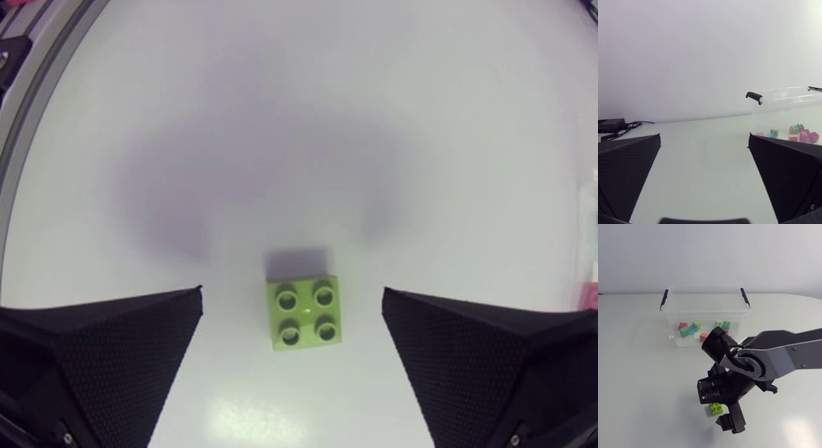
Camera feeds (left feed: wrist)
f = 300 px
1. Looking at the lime-green four-stud duplo brick @ 306,314, how wide is it?
Maybe 3.1cm.
2. what is distance of the lime-green four-stud duplo brick @ 306,314 to the camera
Somewhere near 12.8cm.
